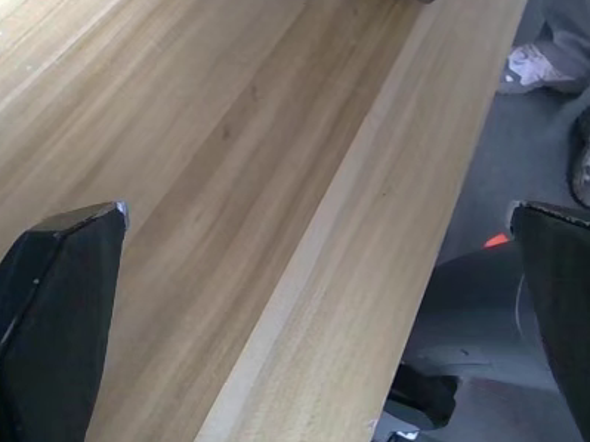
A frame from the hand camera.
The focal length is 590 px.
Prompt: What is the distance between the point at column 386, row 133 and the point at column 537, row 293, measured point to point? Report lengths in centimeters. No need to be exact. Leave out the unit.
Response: 19

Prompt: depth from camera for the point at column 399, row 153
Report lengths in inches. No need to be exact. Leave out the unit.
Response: 11

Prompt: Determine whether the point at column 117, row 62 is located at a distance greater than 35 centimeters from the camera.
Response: No

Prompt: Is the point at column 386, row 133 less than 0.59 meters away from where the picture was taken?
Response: Yes

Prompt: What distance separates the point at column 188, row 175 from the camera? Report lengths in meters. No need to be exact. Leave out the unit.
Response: 0.25

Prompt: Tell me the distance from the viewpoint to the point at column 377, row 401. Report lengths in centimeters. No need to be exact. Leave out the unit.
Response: 22

